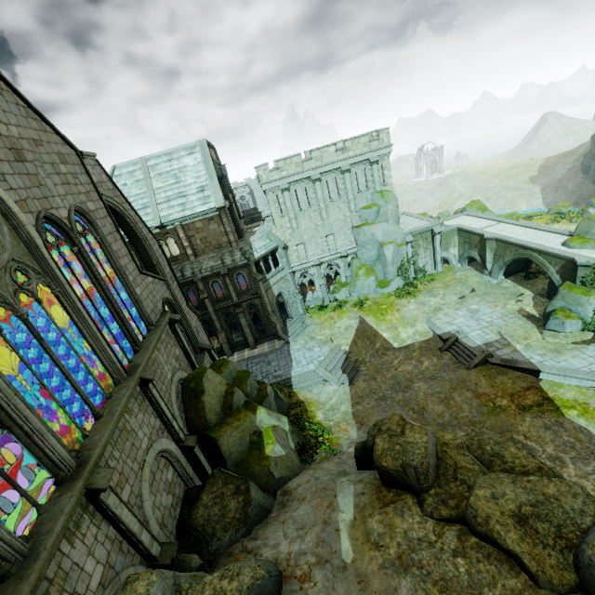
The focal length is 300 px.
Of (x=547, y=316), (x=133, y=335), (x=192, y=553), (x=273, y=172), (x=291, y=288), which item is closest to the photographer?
(x=192, y=553)

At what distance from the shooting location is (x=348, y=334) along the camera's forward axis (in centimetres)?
2964

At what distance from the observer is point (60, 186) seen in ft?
41.0

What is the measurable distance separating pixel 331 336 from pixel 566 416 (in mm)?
18255

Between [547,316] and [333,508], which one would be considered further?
[547,316]

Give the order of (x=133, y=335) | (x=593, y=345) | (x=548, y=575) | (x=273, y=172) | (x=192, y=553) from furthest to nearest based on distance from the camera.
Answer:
(x=273, y=172), (x=593, y=345), (x=133, y=335), (x=192, y=553), (x=548, y=575)

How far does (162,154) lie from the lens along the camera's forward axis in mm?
28562

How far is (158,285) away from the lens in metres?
19.3

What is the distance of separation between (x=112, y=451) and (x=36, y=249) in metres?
7.35

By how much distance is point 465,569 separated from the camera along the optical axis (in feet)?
27.7

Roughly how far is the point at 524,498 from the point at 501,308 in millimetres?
22496

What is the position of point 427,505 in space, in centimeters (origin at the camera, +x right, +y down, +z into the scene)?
(444, 712, 1019)

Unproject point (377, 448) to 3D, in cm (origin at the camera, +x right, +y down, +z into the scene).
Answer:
(322, 605, 1191)

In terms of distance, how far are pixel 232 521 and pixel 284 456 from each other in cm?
412

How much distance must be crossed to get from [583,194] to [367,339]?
6574cm

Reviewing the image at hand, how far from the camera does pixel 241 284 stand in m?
33.2

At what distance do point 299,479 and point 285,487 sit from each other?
0.79m

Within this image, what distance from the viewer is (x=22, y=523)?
298 inches

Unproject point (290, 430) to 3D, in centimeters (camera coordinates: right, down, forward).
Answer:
(-44, 844, 1881)

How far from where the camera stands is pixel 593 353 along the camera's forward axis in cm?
2050

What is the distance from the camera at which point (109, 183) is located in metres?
16.7

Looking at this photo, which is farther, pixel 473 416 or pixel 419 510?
pixel 473 416
